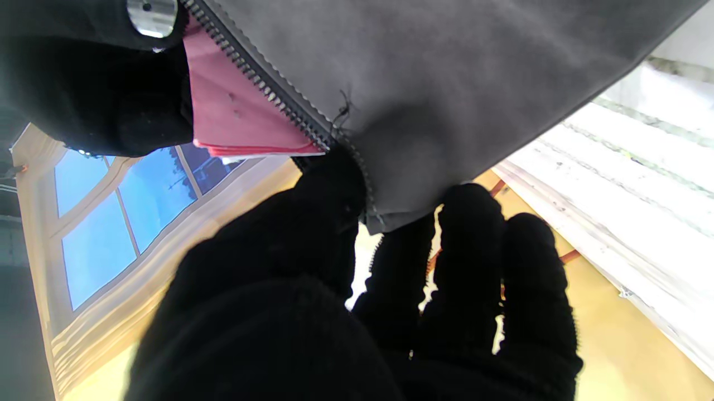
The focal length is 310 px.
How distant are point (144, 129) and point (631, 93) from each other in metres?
0.268

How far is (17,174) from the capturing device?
3.094 feet

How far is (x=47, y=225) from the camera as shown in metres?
0.814

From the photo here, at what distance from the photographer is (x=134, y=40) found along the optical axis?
0.345ft

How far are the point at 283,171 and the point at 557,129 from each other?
47.8 centimetres

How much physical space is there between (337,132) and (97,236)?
889 millimetres

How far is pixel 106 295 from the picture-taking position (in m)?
0.673

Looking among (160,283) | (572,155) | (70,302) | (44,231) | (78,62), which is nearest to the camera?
(78,62)

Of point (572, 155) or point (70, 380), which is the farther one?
point (70, 380)

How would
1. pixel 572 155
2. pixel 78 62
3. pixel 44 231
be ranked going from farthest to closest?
pixel 44 231 > pixel 572 155 > pixel 78 62

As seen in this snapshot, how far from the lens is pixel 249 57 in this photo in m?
0.111

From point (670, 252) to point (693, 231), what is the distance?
58mm

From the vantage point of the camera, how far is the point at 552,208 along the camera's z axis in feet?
1.399

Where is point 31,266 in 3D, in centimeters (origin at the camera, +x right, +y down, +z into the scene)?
(-85.3, 16.6, 78.7)

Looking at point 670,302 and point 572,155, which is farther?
point 670,302

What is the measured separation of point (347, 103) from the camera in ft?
0.381

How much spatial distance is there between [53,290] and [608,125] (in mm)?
1092

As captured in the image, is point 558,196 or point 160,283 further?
point 160,283

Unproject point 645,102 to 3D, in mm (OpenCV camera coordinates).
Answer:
(173, -60, 178)

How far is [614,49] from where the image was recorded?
0.115 m

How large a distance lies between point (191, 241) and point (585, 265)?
28.27 inches

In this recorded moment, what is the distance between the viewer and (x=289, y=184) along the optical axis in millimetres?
611

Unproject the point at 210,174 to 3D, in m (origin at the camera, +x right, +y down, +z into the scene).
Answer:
(-0.322, -0.066, 0.674)
